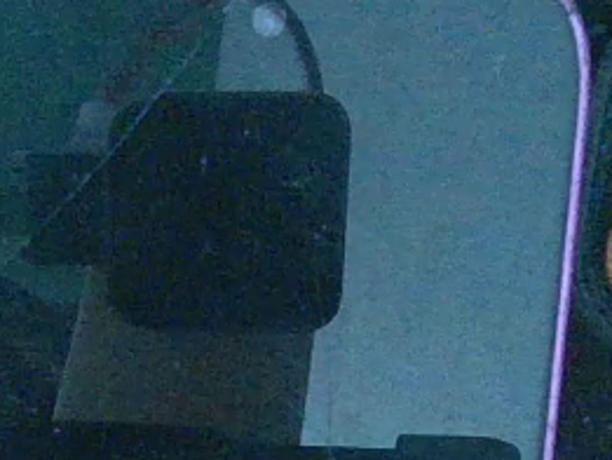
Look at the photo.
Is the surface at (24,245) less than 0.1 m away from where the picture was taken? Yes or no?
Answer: yes
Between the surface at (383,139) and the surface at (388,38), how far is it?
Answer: 0.009 m
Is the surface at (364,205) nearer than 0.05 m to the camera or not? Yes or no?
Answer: no
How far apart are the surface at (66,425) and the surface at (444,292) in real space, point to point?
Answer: 0.037 m
